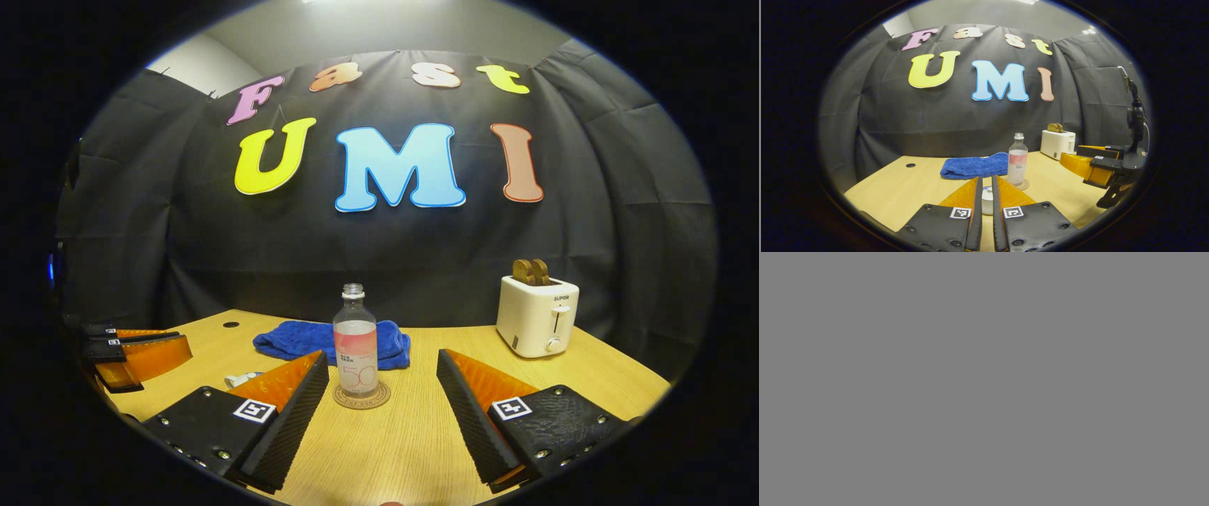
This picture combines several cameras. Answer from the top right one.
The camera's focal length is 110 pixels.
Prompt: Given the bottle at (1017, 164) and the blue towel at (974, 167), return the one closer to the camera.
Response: Between the bottle at (1017, 164) and the blue towel at (974, 167), the one more in the foreground is the bottle.

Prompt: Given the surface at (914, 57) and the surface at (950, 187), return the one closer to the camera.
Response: Between the surface at (914, 57) and the surface at (950, 187), the one more in the foreground is the surface at (950, 187).

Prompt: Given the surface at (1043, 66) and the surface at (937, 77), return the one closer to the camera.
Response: Between the surface at (1043, 66) and the surface at (937, 77), the one more in the foreground is the surface at (937, 77).

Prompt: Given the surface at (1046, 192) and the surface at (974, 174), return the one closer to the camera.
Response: Between the surface at (1046, 192) and the surface at (974, 174), the one more in the foreground is the surface at (1046, 192).

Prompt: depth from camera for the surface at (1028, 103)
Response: The range from the camera to the surface at (1028, 103) is 72.1 centimetres.

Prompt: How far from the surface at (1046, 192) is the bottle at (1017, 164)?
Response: distance from the bottle at (1017, 164) to the surface at (1046, 192) is roughly 16.2 centimetres

